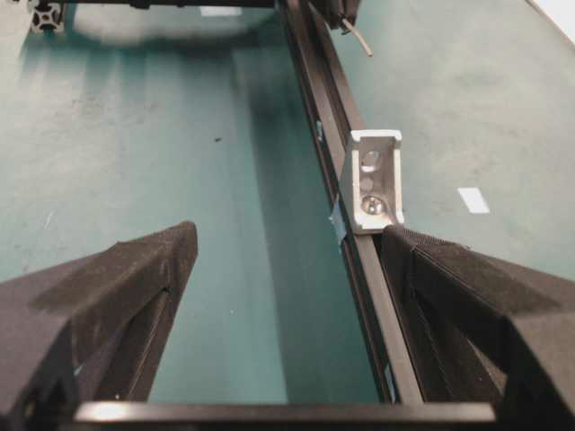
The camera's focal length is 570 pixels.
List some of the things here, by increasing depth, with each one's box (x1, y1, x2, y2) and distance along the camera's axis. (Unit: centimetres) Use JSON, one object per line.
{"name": "silver metal corner bracket", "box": [340, 130, 404, 234], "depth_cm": 22.6}
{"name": "black aluminum extrusion rail", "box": [280, 0, 422, 404], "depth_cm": 28.2}

